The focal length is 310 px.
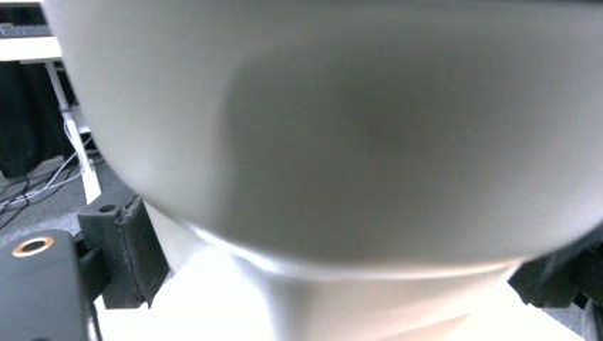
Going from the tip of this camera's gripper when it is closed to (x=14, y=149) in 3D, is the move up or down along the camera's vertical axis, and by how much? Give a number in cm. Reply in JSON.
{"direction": "up", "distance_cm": 10.9}

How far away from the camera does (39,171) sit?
1687 mm

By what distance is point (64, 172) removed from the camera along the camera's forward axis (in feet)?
5.576

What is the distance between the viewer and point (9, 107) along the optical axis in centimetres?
148.0

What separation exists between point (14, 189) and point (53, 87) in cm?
55.5

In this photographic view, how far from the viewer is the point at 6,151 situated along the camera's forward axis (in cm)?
155.3

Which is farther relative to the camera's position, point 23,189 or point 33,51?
point 23,189

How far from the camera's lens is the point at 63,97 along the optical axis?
4.711 feet

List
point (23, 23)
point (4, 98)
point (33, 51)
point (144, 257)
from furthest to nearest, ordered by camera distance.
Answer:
point (4, 98) → point (23, 23) → point (33, 51) → point (144, 257)

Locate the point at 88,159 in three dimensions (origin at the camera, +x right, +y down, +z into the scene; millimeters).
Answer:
(-1182, -61, 1702)

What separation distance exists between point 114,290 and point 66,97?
177.8 centimetres

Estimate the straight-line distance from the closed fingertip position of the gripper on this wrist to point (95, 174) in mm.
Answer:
1957

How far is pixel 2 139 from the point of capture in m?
1.523

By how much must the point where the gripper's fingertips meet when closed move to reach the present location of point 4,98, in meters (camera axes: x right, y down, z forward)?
(-1.419, -0.345, 1.347)

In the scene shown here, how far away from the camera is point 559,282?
0.252ft

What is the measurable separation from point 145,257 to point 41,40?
1501mm

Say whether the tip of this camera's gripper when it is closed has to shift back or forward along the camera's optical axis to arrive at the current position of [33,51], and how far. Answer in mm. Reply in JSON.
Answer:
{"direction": "forward", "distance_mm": 918}

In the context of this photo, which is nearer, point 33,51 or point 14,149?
point 33,51

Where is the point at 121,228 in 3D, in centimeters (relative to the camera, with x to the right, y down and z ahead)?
(-4.2, 1.3, 7.1)

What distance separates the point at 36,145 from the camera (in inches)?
63.88

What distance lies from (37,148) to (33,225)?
0.500m

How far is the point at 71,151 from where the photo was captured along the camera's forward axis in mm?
1712

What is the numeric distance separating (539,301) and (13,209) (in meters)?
1.959

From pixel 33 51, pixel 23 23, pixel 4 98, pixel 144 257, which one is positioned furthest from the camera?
pixel 4 98

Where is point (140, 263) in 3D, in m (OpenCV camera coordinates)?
(-0.040, 0.023, 0.076)

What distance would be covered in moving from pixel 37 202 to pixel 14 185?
0.219 metres

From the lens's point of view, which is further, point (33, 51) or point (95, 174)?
point (95, 174)
